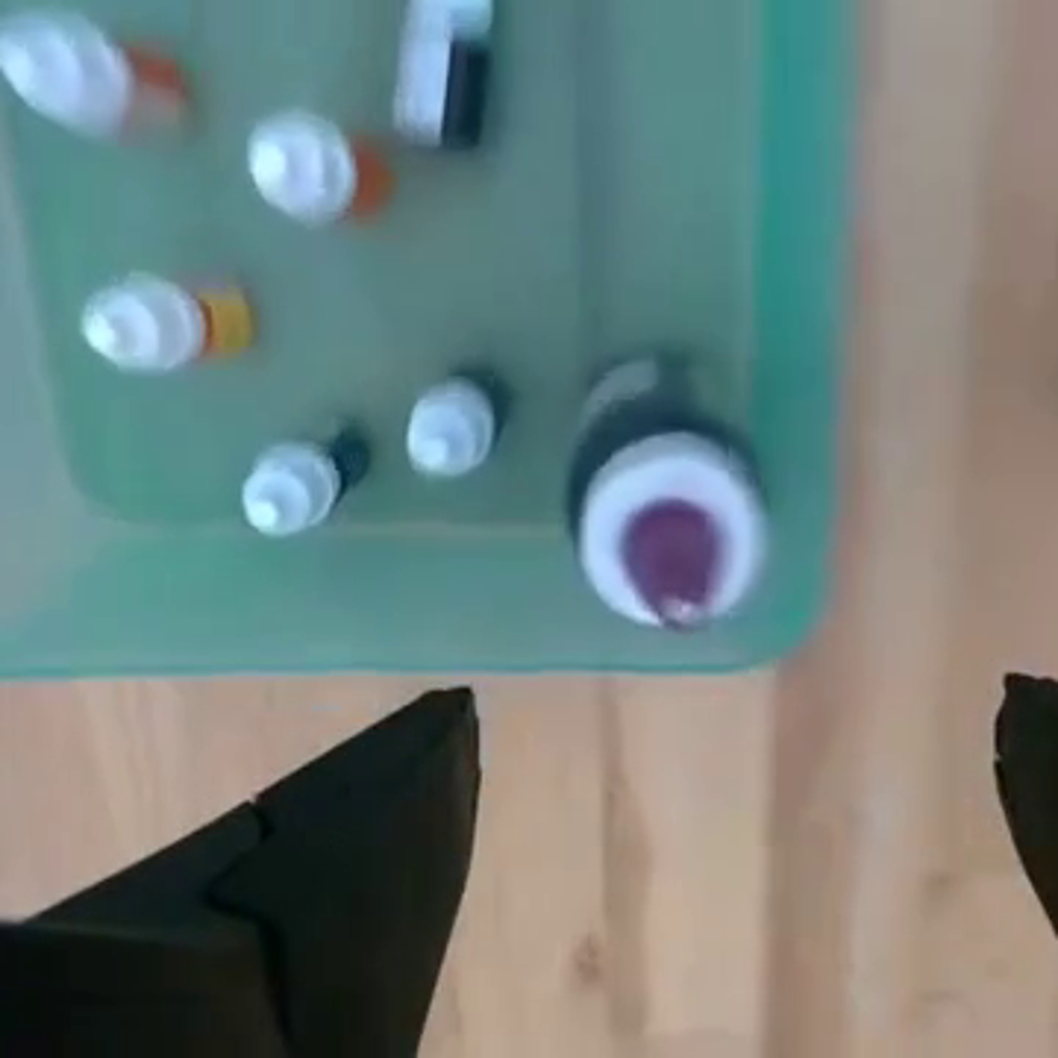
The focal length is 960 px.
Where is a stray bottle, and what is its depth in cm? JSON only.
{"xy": [160, 324], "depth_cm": 18.6}
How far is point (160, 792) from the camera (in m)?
0.272
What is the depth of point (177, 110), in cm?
20.8
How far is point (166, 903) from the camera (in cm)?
5.9
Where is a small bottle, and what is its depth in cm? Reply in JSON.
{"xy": [318, 166], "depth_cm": 18.1}
